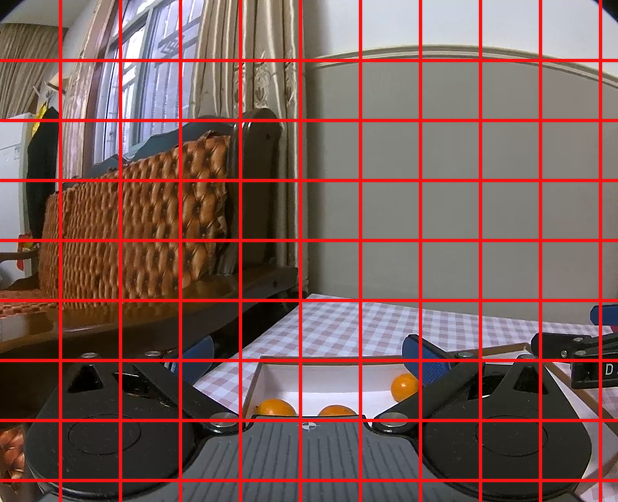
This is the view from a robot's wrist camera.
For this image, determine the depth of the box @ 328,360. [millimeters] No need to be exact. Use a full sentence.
Measured from the camera, the box @ 328,360 is 280 millimeters away.
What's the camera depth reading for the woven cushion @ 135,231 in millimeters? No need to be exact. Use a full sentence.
The woven cushion @ 135,231 lies at roughly 602 millimeters from the camera.
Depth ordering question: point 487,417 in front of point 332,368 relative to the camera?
Yep.
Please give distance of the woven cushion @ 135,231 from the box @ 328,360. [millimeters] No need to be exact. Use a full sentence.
The woven cushion @ 135,231 and the box @ 328,360 sit about 571 millimeters from each other.
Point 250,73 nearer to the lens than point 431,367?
Nope.
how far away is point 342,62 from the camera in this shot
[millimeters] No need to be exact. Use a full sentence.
The camera is separated from point 342,62 by 526 millimeters.
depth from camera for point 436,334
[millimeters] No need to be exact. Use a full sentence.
In this image, the depth of point 436,334 is roughly 418 millimeters.
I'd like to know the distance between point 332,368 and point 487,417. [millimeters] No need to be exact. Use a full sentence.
The straight-line distance between point 332,368 and point 487,417 is 235 millimeters.
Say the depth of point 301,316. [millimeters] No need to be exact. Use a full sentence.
The distance from the camera to point 301,316 is 498 millimeters.
